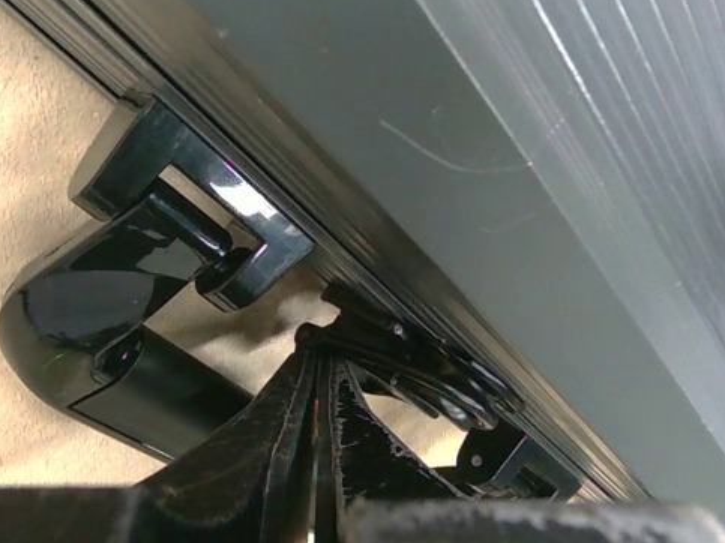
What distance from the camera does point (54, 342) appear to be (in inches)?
4.68

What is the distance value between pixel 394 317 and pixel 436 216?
62mm

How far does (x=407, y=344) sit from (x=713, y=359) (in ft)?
0.179

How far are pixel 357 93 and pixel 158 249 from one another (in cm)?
5.8

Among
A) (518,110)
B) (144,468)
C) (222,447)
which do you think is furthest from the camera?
(144,468)

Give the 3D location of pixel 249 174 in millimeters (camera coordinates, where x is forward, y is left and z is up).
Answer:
(98, 17, 15)

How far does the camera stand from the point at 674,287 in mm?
92

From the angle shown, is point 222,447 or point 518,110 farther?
point 222,447

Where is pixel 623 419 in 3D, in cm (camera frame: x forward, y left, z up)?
(10.3, -4.1, -2.3)

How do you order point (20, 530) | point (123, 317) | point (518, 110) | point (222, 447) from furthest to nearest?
1. point (123, 317)
2. point (222, 447)
3. point (518, 110)
4. point (20, 530)

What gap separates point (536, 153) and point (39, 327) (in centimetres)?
9.4

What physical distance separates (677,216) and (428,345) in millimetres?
55

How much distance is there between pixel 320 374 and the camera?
13.1 centimetres

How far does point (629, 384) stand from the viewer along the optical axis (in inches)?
3.81

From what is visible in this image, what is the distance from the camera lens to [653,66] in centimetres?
7.6

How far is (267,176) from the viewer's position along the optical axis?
9.1 centimetres

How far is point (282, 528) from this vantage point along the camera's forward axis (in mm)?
91

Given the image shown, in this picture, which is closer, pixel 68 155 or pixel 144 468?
pixel 68 155

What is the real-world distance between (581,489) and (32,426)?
0.142 m

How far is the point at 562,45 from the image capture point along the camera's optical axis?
6.7 cm

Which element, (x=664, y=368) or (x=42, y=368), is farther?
(x=42, y=368)

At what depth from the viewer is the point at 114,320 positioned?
11.6cm

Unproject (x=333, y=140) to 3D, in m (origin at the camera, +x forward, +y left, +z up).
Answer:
(0.062, 0.003, 0.013)
